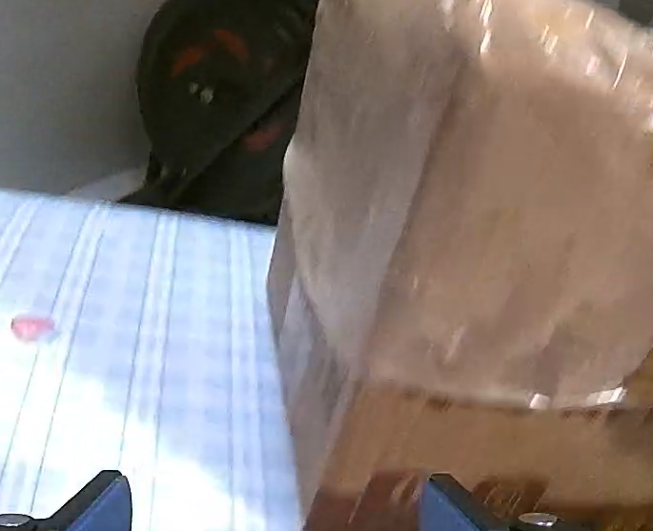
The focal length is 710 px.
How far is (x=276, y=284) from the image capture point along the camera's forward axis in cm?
40.4

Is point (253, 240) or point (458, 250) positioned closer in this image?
point (458, 250)

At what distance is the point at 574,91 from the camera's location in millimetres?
187

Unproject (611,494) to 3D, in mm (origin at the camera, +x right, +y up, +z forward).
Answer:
(130, -101, 293)

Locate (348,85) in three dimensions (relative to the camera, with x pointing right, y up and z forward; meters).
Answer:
(0.009, 0.072, 0.280)

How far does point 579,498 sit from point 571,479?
0.02 meters

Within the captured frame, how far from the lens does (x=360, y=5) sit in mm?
259

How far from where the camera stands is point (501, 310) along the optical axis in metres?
0.23

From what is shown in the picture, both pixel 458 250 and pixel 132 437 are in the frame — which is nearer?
pixel 458 250

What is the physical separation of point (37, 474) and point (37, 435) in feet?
0.08

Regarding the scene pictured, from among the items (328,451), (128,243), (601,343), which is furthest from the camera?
(128,243)

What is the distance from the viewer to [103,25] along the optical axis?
52.25 inches

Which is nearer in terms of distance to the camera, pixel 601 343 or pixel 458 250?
pixel 458 250

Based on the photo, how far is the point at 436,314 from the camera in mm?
225

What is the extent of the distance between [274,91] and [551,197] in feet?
3.59

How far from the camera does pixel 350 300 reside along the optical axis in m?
0.25

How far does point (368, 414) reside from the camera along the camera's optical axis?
0.810 ft

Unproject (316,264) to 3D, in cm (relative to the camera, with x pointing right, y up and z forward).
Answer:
(-0.4, 0.0, 29.1)

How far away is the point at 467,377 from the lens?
0.787ft

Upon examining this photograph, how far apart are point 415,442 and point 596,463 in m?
0.09

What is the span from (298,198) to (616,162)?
0.562 feet

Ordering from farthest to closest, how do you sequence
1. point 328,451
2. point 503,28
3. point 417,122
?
point 328,451 > point 417,122 > point 503,28

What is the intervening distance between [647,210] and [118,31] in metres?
1.36
